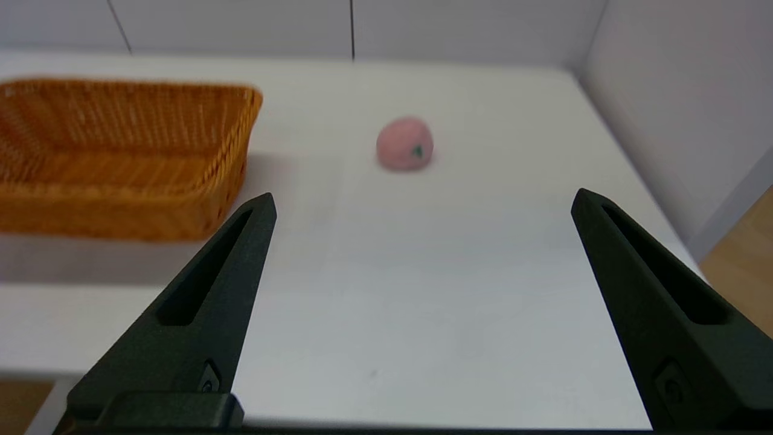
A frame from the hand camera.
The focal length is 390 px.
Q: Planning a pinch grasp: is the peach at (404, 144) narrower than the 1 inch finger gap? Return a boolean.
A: false
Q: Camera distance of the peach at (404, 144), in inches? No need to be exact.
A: ~16 inches
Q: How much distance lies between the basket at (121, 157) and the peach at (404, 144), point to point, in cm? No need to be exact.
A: ~32 centimeters
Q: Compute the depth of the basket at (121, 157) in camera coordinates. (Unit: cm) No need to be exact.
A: ~44 centimeters
